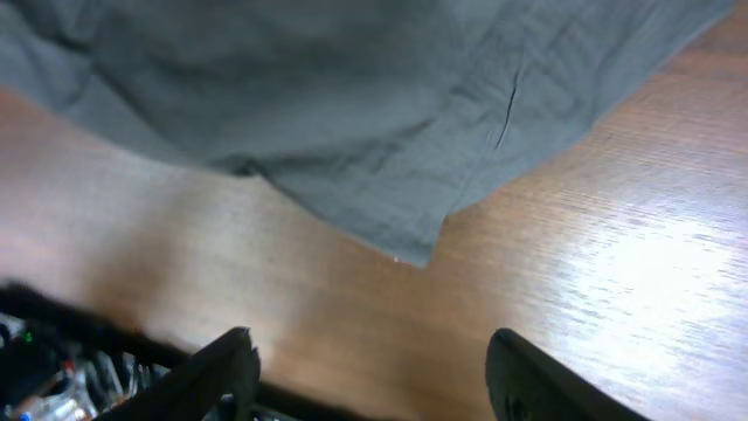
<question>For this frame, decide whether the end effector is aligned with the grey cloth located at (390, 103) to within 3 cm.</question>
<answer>Nope.</answer>
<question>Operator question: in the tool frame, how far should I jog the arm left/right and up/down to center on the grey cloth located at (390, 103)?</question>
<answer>1.0 cm right, 3.9 cm up.</answer>
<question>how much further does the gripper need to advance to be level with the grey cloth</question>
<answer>13.4 cm.</answer>
